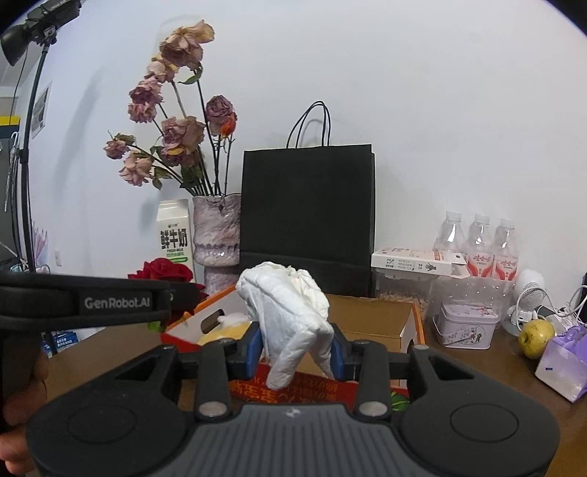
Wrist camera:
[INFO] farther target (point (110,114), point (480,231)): point (110,114)
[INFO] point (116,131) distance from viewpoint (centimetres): 75
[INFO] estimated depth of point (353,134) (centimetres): 51
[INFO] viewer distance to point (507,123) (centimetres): 38
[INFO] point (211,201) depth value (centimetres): 51
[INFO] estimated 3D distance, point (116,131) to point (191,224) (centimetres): 60
